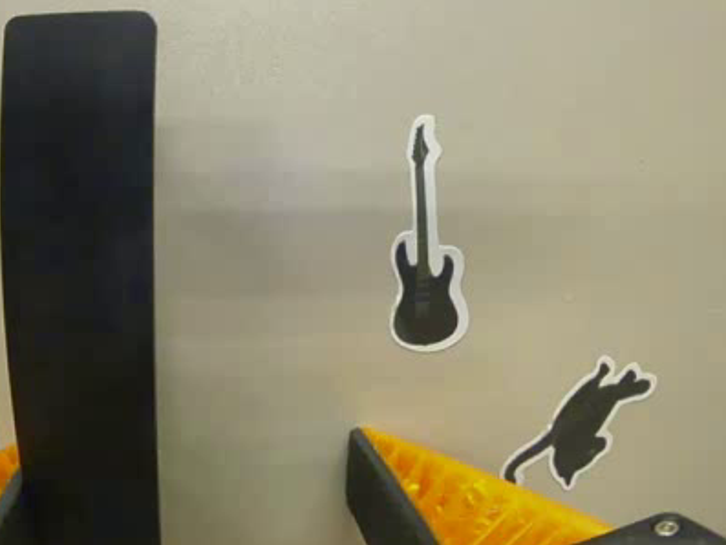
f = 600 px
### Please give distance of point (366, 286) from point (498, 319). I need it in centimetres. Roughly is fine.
Straight-line distance, point (366, 286) to point (498, 319): 4cm.

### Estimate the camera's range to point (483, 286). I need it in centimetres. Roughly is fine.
The camera is separated from point (483, 286) by 17cm.

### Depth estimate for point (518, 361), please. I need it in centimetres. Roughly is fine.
The depth of point (518, 361) is 17cm.

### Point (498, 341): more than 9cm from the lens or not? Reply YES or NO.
YES.

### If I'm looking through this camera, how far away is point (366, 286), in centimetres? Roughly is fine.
Relative to the camera, point (366, 286) sits at a depth of 16cm.

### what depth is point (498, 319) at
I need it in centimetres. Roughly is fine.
Point (498, 319) sits 17cm from the camera.

